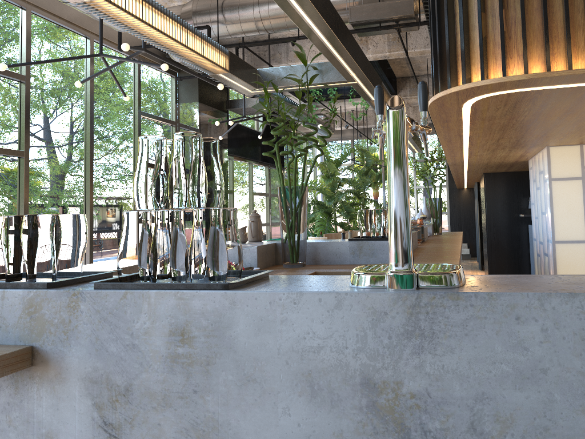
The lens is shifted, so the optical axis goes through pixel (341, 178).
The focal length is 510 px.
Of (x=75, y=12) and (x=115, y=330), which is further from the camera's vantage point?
(x=75, y=12)

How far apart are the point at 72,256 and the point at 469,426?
1237 millimetres

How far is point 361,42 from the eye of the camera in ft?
27.6

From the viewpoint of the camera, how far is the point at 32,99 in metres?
5.58

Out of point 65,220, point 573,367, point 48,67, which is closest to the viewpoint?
point 573,367

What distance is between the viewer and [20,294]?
1.41 metres

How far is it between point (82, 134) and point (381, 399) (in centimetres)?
620

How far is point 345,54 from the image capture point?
2.96 meters

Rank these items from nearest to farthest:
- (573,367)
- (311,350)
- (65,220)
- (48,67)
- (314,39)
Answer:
(573,367), (311,350), (65,220), (314,39), (48,67)

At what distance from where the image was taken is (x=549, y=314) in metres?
1.08

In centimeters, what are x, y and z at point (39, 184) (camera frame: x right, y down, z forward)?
(-334, 7, 563)

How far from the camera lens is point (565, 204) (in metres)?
5.27

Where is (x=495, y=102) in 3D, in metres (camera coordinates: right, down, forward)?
(0.93, -0.46, 3.06)

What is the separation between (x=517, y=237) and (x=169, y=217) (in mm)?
8209

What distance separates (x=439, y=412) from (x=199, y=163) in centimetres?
86

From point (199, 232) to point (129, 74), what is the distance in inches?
263

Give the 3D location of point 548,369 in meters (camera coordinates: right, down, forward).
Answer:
(0.44, 0.40, 1.07)

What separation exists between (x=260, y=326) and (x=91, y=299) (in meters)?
0.49

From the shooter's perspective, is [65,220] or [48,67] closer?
[65,220]

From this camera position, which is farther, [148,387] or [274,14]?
[274,14]

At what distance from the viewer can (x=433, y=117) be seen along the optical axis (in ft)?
11.5

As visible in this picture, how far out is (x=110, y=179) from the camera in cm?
676

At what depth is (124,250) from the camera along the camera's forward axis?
140cm
